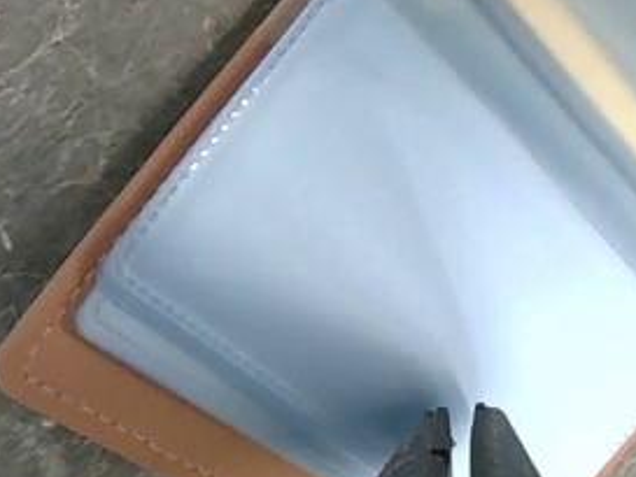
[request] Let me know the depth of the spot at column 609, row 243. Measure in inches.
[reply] Roughly 6.0 inches.
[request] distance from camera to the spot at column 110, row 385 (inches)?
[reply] Roughly 5.3 inches.
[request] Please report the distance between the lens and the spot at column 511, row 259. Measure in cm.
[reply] Roughly 14.7 centimetres.
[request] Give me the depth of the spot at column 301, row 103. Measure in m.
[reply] Roughly 0.132 metres.
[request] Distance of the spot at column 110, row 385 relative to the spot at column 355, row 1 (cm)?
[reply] Roughly 6.4 centimetres.
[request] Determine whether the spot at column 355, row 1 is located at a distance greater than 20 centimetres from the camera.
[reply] No.
